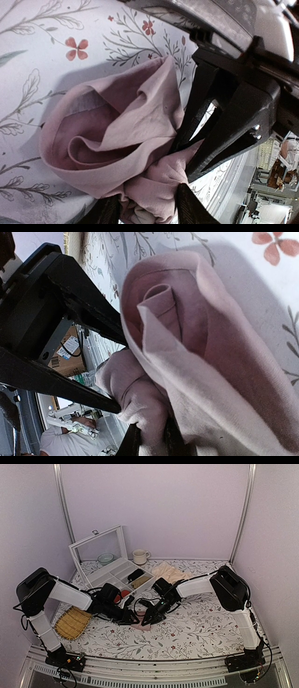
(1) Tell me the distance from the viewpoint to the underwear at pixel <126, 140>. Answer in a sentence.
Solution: From the look of it, the underwear at pixel <126, 140> is 7.8 centimetres from the camera.
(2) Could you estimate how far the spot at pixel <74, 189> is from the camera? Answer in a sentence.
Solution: Along the camera's viewing axis, the spot at pixel <74, 189> is 7.6 centimetres out.
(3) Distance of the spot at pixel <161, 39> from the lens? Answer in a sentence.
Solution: From where the picture was taken, the spot at pixel <161, 39> is about 11.8 centimetres away.
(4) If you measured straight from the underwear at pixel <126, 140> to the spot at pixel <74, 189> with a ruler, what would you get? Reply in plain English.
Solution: Straight-line distance, the underwear at pixel <126, 140> to the spot at pixel <74, 189>: 4.3 centimetres.
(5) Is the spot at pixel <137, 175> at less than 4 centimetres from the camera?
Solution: no
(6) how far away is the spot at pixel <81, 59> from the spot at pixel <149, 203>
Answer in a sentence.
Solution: The spot at pixel <149, 203> and the spot at pixel <81, 59> sit about 8.6 centimetres from each other.
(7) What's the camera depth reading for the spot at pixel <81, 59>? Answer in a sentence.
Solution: From where the picture was taken, the spot at pixel <81, 59> is about 7.6 centimetres away.
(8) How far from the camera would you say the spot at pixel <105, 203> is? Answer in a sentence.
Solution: Looking through the camera, the spot at pixel <105, 203> is about 6.8 centimetres away.
